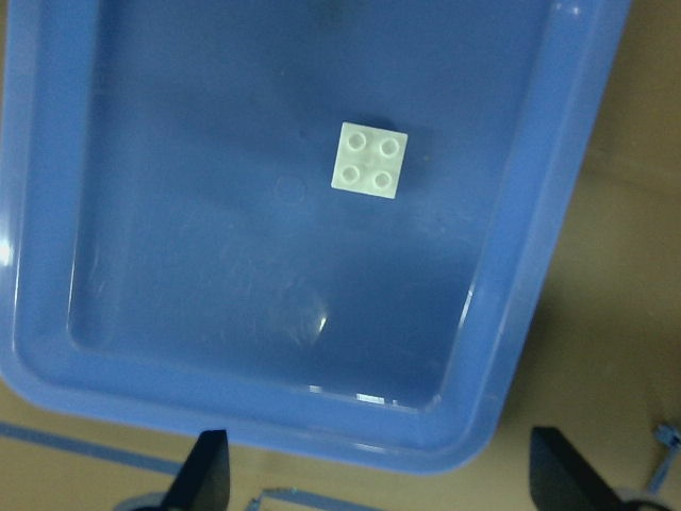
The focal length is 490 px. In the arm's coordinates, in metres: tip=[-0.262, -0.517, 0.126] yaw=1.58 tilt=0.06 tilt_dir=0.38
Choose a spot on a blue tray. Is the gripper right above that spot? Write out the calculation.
Blue tray: pixel (193, 282)
Going straight down, the gripper lands at: (361, 319)
Offset right in the image ≈ -0.094 m
Offset up in the image ≈ 0.024 m
Image right, in the arm's axes = (cos(yaw), sin(yaw)) = (cos(1.58), sin(1.58)) = (-0.009, 1.000)
Image up, in the arm's axes = (-sin(yaw), cos(yaw)) = (-1.000, -0.009)
Move = offset right · image right + offset up · image up = -0.094 · (-0.009, 1.000) + 0.024 · (-1.000, -0.009) = (-0.023, -0.094) m
Target = tip + move = (-0.262, -0.517) + (-0.023, -0.094) = (-0.285, -0.611) m
Length of the move = √((-0.023)² + (-0.094)²) = 0.097 m
Lined up (within 0.02 m)? 0.097 ≥ 0.02, so no
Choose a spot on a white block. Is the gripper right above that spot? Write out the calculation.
White block: pixel (369, 154)
Going straight down, the gripper lands at: (361, 319)
Offset right in the image ≈ 0.005 m
Offset up in the image ≈ 0.092 m
Image right, in the arm's axes = (cos(yaw), sin(yaw)) = (cos(1.58), sin(1.58)) = (-0.009, 1.000)
Image up, in the arm's axes = (-sin(yaw), cos(yaw)) = (-1.000, -0.009)
Move = offset right · image right + offset up · image up = 0.005 · (-0.009, 1.000) + 0.092 · (-1.000, -0.009) = (-0.092, 0.004) m
Target = tip + move = (-0.262, -0.517) + (-0.092, 0.004) = (-0.354, -0.513) m
Length of the move = √((-0.092)² + 0.004²) = 0.092 m
Lined up (within 0.02 m)? 0.092 ≥ 0.02, so no
